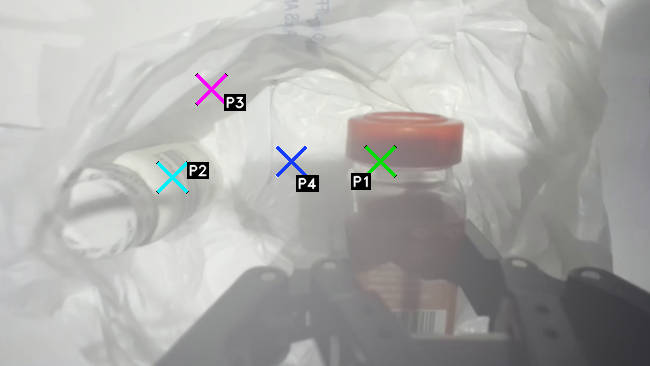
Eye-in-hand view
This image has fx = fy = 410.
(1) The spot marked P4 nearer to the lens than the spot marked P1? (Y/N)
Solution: N
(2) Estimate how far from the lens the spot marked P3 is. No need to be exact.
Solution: 201 mm
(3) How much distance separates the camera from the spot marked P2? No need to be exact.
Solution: 192 mm
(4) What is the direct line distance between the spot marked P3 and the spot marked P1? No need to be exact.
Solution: 103 mm
